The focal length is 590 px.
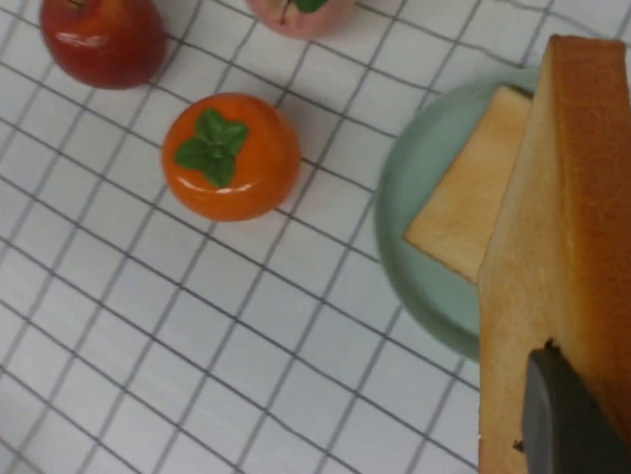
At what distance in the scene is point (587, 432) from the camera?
8.0 centimetres

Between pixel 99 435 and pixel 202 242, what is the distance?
151 millimetres

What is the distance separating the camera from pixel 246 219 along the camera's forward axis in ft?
1.292

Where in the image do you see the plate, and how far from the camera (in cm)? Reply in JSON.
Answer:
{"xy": [417, 264], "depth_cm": 38.0}

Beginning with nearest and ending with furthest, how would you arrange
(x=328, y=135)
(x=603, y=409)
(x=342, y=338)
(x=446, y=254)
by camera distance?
(x=603, y=409), (x=446, y=254), (x=342, y=338), (x=328, y=135)

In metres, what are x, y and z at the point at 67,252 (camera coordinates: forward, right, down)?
(0.468, -0.187, 0.012)

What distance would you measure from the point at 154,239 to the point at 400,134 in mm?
196

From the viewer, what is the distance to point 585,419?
8.2 centimetres

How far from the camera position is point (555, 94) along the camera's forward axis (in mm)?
107

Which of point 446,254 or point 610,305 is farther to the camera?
point 446,254

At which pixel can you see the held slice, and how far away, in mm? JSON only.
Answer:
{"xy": [584, 198], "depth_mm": 97}

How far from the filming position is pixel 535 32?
0.405 metres

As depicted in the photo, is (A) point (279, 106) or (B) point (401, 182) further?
(A) point (279, 106)

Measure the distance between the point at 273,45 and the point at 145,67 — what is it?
9.4 centimetres

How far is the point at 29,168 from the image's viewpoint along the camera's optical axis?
1.626 feet

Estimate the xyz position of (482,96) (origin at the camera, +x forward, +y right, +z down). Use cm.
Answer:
(38.9, 11.0, -9.3)

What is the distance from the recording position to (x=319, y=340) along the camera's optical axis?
39.3 centimetres

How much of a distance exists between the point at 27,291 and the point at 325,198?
0.792 feet

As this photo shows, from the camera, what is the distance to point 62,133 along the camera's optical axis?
0.494 m
